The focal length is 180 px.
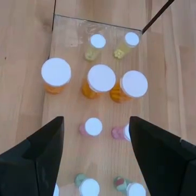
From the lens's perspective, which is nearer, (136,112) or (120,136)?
(120,136)

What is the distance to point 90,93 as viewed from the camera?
1.049ft

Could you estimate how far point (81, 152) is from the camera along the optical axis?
30.8 centimetres

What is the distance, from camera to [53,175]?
0.089m

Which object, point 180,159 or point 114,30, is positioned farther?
point 114,30

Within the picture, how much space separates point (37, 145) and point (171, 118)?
41.2 centimetres

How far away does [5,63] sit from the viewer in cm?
34.8

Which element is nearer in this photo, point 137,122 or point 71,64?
point 137,122

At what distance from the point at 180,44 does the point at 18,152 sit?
1.730 ft

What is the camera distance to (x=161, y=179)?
73 mm

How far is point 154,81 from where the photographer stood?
1.456 feet

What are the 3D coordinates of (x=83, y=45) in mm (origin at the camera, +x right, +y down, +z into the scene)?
(-30, -107, 362)

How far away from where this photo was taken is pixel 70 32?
361mm

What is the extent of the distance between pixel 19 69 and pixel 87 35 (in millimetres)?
160

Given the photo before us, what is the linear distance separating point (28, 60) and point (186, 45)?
16.20 inches

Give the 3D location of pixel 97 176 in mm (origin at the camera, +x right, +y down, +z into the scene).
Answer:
(-1, 135, 306)

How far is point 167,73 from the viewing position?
1.512 ft
